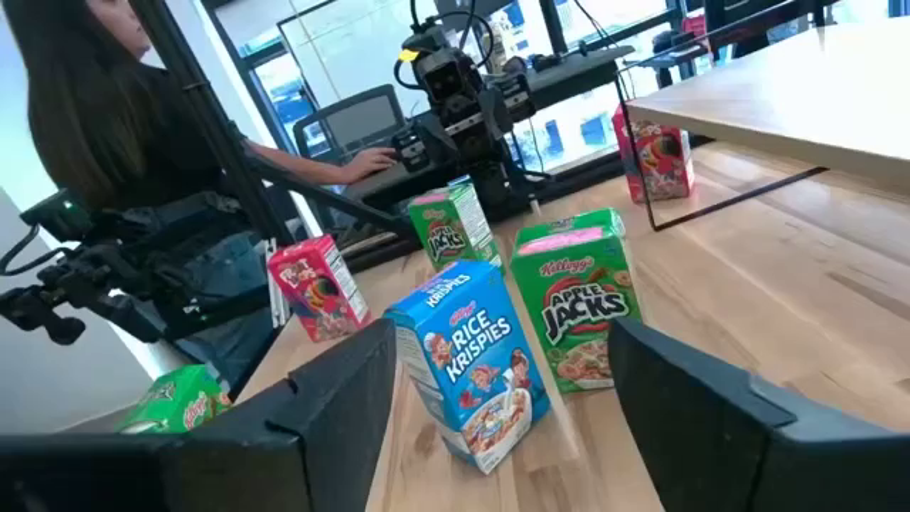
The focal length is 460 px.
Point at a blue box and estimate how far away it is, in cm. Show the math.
Pixel: (465, 356)
Endpoints: (435, 276), (504, 457)
Apparent span = √((504 - 435)² + (457 - 276)²) = 194 px
True span ≈ 13.3 cm
Distance from the camera = focal length × true span / apparent span = 460 × 13.3 / 194 = 31.5 cm
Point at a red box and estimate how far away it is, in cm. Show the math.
Pixel: (307, 268)
Endpoints: (292, 304), (350, 274)
Apparent span = √((350 - 292)² + (304 - 274)²) = 65 px
True span ≈ 8.1 cm
Distance from the camera = focal length × true span / apparent span = 460 × 8.1 / 65 = 57.3 cm
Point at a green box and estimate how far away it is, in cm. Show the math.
Pixel: (570, 263)
Endpoints: (529, 313), (635, 292)
Apparent span = √((635 - 529)² + (313 - 292)²) = 108 px
True span ≈ 7.0 cm
Distance from the camera = focal length × true span / apparent span = 460 × 7.0 / 108 = 29.8 cm
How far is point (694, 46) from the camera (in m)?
2.289
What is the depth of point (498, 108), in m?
0.552
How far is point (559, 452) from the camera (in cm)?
30.2
